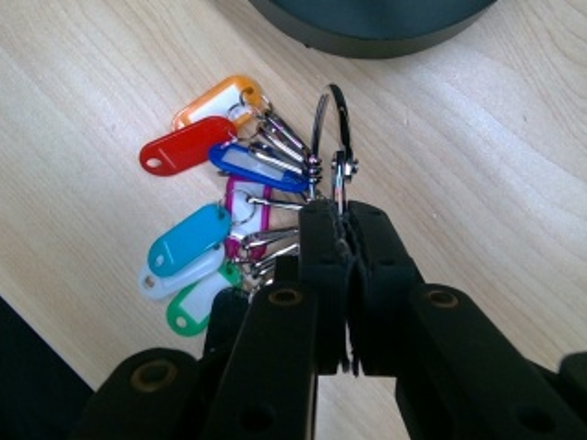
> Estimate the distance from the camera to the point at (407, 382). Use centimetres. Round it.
7 centimetres or so.
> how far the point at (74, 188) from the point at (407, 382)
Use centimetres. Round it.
Around 19 centimetres.
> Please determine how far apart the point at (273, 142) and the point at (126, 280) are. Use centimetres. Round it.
About 10 centimetres apart.
